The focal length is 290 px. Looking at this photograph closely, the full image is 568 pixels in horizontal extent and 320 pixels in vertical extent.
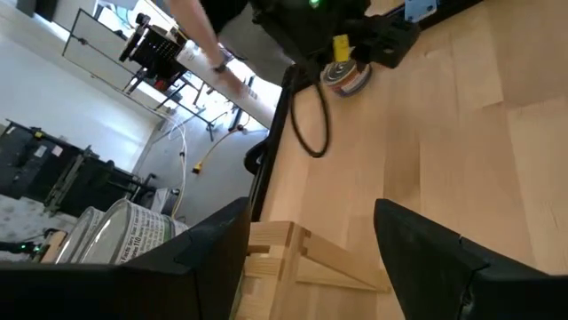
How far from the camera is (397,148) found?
0.389 metres

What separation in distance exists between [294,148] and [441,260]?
0.496 metres

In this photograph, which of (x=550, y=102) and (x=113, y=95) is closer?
(x=550, y=102)

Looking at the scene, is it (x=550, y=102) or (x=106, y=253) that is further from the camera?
(x=550, y=102)

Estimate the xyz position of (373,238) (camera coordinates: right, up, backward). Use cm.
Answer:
(10.5, -9.2, -34.9)

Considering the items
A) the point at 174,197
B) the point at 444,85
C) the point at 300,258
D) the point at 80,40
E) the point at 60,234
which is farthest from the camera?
the point at 80,40

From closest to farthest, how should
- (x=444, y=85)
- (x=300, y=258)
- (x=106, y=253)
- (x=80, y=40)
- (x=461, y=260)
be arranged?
(x=461, y=260) → (x=106, y=253) → (x=300, y=258) → (x=444, y=85) → (x=80, y=40)

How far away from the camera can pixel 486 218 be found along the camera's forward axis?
27.5 centimetres

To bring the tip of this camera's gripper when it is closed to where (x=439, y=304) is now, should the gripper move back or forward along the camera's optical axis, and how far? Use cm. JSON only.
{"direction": "back", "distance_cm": 4.2}

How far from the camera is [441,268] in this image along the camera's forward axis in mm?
67

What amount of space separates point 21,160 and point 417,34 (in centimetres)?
337.0

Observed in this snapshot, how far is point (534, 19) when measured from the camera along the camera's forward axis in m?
0.341

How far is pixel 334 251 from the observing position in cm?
24.6

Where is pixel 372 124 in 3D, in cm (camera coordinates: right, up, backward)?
(13.2, 6.0, -44.3)

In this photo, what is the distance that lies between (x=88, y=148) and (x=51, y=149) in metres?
0.284

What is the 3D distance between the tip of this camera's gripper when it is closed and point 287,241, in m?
0.107

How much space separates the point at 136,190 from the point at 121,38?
1.966m

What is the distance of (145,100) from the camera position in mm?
4718

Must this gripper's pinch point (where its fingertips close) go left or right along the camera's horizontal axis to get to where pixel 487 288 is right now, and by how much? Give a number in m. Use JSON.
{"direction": "right", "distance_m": 0.028}

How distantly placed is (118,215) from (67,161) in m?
3.235

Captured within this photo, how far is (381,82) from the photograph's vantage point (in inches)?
18.71

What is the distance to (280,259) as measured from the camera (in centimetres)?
20.3

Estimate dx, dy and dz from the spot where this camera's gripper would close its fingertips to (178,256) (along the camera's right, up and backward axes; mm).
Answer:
(-34, -1, 47)

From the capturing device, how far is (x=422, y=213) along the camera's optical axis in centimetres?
32.2

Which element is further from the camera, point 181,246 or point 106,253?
point 106,253

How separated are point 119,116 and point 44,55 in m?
1.176

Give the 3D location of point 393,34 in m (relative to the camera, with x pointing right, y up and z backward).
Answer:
(0.117, 0.140, -0.311)
